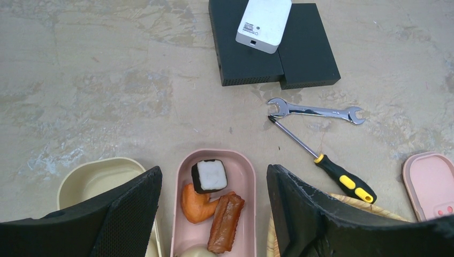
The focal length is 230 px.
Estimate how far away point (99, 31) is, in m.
0.371
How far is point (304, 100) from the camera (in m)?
0.390
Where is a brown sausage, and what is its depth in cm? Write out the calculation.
Pixel: (231, 204)
Edge pixels: (213, 220), (236, 226)
Size in the image = √((236 - 213)² + (226 - 220)²) = 24 px
True size ≈ 3.1 cm
Distance = focal length · true size / size in the image = 230 · 3.1 / 24 = 29.7 cm
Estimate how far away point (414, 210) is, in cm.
36.4
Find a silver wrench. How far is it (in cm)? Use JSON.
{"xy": [287, 108], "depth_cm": 37.7}
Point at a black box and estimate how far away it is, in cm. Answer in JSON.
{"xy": [249, 66], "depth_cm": 36.4}
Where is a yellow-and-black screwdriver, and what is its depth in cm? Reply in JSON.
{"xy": [355, 187], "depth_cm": 33.1}
